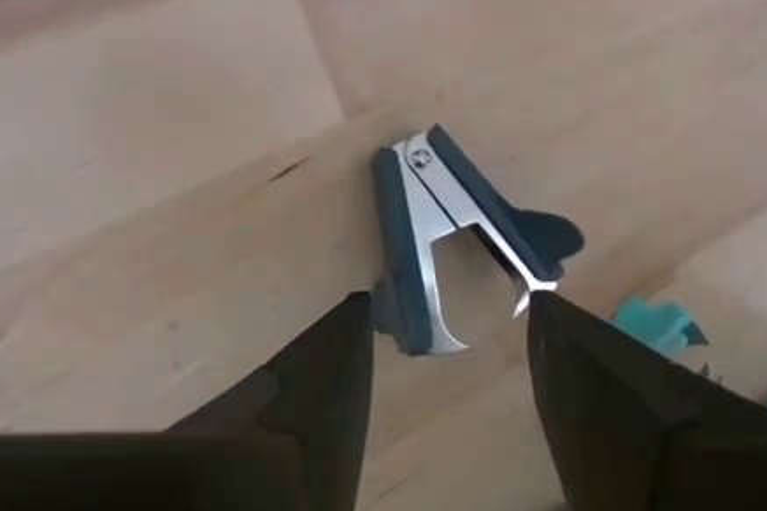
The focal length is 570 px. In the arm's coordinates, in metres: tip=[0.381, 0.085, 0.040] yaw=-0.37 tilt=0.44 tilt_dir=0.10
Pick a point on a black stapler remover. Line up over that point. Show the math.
Black stapler remover: at (439, 199)
Going straight down, the gripper lands at: (394, 274)
Error right in the image: about 0.013 m
Error up in the image: about 0.018 m
Image right, in the arm's axes = (cos(yaw), sin(yaw)) = (cos(-0.37), sin(-0.37)) = (0.932, -0.362)
Image up, in the arm's axes = (-sin(yaw), cos(yaw)) = (0.362, 0.932)
Move = error right * image right + error up * image up = 0.013 * (0.932, -0.362) + 0.018 * (0.362, 0.932) = (0.019, 0.012) m
Target = tip + move = (0.381, 0.085) + (0.019, 0.012) = (0.400, 0.097) m
Length of the move = sqrt(0.019^2 + 0.012^2) = 0.022 m
Lined up to begin with (within 0.02 m)? 0.022 >= 0.02, so no
